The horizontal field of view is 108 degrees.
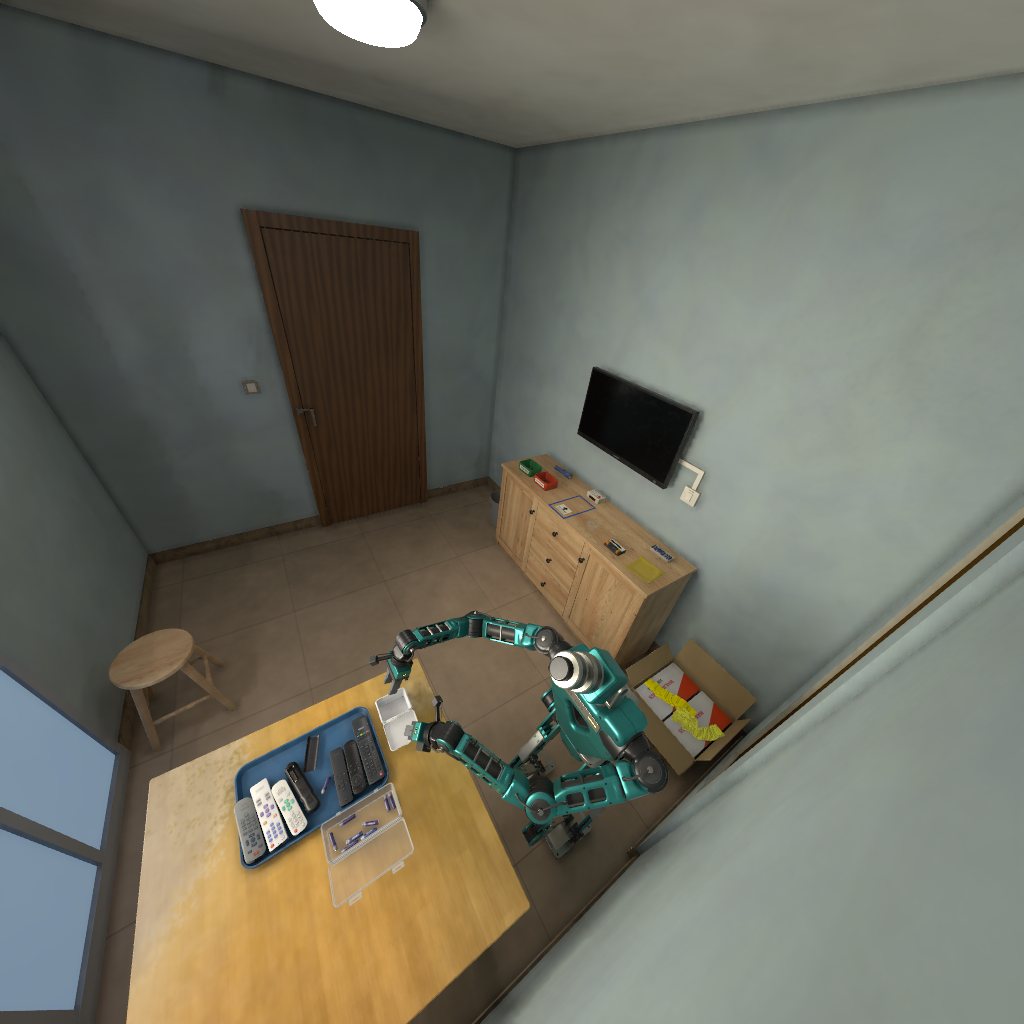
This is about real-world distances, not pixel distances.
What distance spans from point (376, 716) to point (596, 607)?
1357mm

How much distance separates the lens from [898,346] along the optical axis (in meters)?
1.194

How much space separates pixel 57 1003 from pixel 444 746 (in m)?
1.435

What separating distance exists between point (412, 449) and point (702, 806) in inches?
113.35

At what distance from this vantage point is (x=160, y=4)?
1163 millimetres

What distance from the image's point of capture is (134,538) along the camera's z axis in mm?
2427

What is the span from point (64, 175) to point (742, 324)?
296.3cm

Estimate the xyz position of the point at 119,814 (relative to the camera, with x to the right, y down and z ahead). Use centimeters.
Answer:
(-164.9, 127.1, 154.0)

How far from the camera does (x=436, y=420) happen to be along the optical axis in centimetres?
318.0

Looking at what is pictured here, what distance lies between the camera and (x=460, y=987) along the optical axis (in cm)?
130.0

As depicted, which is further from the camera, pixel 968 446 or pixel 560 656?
pixel 968 446

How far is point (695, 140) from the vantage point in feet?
5.020

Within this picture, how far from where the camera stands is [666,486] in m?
2.000

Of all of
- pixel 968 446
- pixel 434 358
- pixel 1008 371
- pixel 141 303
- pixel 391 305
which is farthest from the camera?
pixel 434 358

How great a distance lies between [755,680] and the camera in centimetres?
190.4

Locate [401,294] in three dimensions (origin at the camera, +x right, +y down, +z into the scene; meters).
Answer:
(-0.741, -1.459, 2.460)

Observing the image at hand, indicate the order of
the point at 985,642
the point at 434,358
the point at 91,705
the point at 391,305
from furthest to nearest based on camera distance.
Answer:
1. the point at 434,358
2. the point at 391,305
3. the point at 91,705
4. the point at 985,642

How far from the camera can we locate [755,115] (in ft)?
4.429

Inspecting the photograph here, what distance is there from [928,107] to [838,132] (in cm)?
21.3

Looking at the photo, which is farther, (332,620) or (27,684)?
(332,620)

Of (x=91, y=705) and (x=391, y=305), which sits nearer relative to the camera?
(x=91, y=705)

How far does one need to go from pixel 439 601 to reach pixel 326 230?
93.10 inches

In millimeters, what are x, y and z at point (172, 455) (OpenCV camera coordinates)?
(-2145, -357, 2316)
